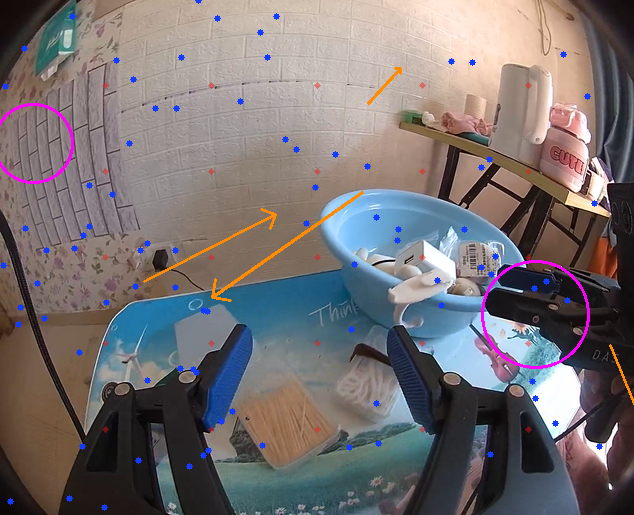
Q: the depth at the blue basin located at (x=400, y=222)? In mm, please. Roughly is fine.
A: 360 millimeters
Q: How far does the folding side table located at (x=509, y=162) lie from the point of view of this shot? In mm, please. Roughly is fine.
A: 333 millimeters
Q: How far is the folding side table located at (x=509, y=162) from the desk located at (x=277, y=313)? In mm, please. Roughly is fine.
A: 495 millimeters
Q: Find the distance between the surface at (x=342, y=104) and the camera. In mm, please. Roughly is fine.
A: 601 millimeters
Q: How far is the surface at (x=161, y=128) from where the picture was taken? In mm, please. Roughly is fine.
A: 501 millimeters
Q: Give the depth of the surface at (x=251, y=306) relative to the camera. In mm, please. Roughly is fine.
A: 278 millimeters
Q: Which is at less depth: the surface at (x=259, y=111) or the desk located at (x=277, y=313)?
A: the desk located at (x=277, y=313)
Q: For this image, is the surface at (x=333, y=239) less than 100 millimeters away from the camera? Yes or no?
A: no
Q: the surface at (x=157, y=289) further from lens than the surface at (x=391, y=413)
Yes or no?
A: yes
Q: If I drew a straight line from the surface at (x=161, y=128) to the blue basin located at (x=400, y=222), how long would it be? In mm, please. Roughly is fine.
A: 671 millimeters
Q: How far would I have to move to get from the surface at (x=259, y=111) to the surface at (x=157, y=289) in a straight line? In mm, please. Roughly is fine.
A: 744 millimeters
